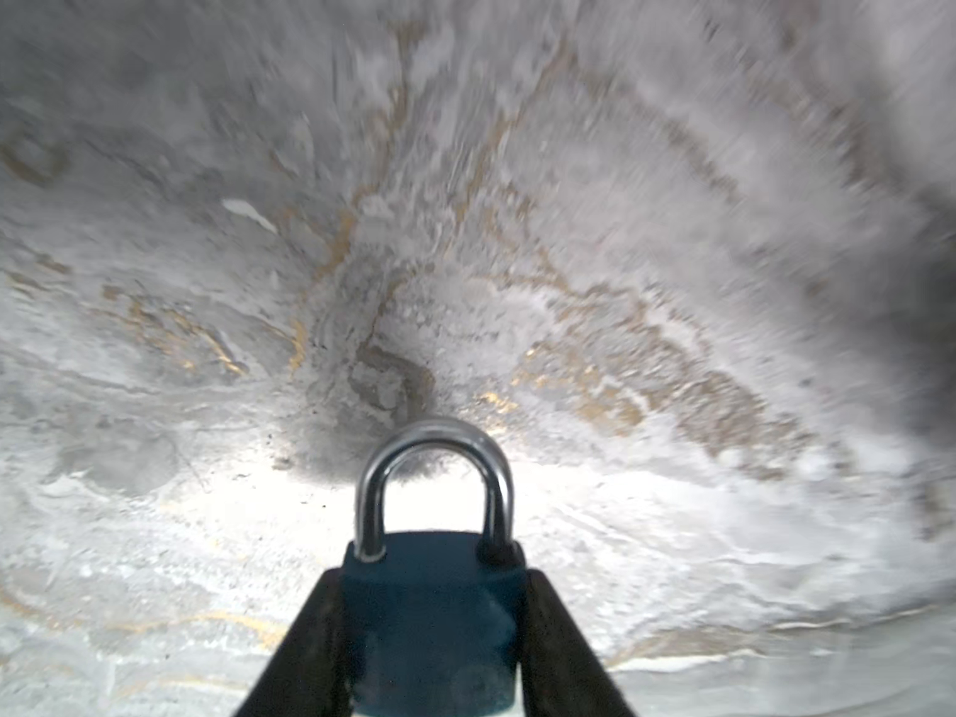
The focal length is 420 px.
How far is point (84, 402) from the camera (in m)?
0.12
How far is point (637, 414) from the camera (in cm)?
14.7
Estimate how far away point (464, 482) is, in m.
0.14
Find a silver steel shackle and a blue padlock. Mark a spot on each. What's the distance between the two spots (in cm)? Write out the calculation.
Silver steel shackle: at (494, 473), depth ≈ 8.7 cm
Blue padlock: at (432, 586), depth ≈ 8.0 cm
Difference in the image plane ≈ 2.2 cm
Depth difference = 8.7 − 8.0 = 0.7 cm
Distance = √(difference in the image plane² + depth difference²) = √(2.2² + 0.7²) = 2.3 cm
